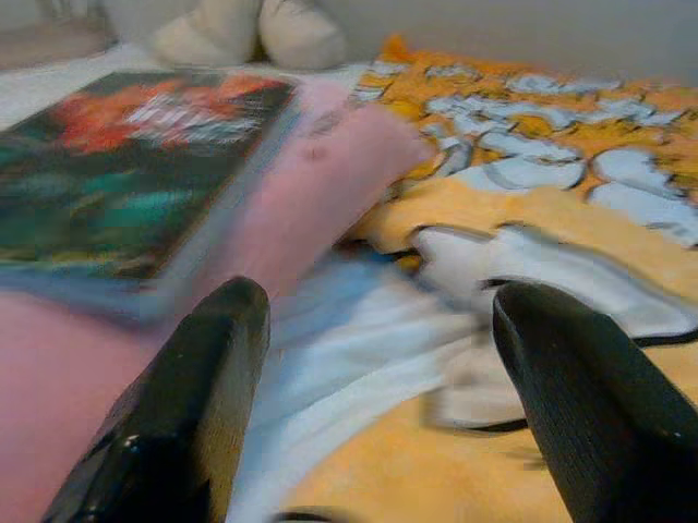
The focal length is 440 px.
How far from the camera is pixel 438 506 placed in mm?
189

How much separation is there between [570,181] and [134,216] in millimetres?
477

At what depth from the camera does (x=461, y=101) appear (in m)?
0.828

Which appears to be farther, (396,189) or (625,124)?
(625,124)

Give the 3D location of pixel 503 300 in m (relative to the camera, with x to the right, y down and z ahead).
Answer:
(0.035, 0.010, 0.101)

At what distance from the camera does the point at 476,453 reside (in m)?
0.205

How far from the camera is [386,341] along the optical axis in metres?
0.295

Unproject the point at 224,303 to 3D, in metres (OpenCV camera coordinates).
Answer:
(-0.024, 0.009, 0.085)

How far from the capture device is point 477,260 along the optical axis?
29.3 cm

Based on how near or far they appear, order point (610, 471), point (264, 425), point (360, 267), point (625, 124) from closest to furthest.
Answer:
point (610, 471)
point (264, 425)
point (360, 267)
point (625, 124)

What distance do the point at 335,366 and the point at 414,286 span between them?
102 mm

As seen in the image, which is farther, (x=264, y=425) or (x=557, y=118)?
(x=557, y=118)

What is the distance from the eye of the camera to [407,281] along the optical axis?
350 mm

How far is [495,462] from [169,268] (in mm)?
165

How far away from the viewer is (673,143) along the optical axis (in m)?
0.639

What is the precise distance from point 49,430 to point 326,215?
177 mm

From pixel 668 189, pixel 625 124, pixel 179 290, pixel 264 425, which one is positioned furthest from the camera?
pixel 625 124

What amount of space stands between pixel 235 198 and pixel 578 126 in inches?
26.40

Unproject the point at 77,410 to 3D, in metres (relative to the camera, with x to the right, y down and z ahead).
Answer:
(-0.101, 0.056, 0.164)

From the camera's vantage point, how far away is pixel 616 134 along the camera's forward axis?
0.674 metres

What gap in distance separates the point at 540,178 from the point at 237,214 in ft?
1.363

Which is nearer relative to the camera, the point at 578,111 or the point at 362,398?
the point at 362,398

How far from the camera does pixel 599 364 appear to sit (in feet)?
0.219
